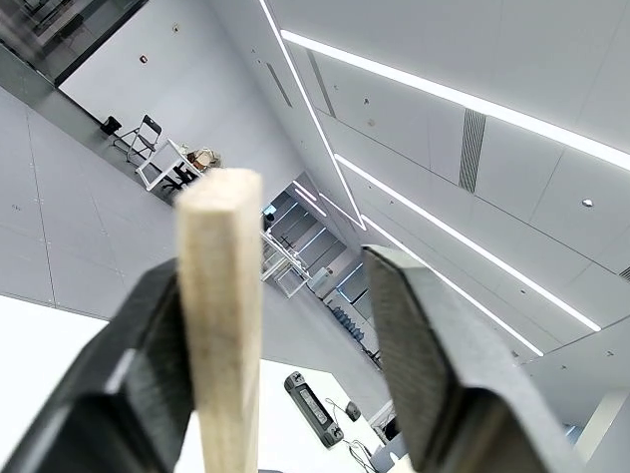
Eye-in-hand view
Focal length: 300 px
How far from the camera would you say the bar seen at (222, 325) is? A rough figure will do.
Answer: ~62 millimeters
How far do you reckon the spot at (330, 403) is from the bar seen at (222, 325)? A rough figure will do.
Answer: ~995 millimeters
How far away from the viewer does the spot at (399, 313) sit? A rough figure will do.
Answer: ~73 millimeters
Depth to the spot at (23, 212), please. A rough figure will do.
Answer: ~1416 millimeters
what's the real distance the spot at (399, 313) to the spot at (603, 68)
A rough figure will do.
Answer: ~2043 millimeters
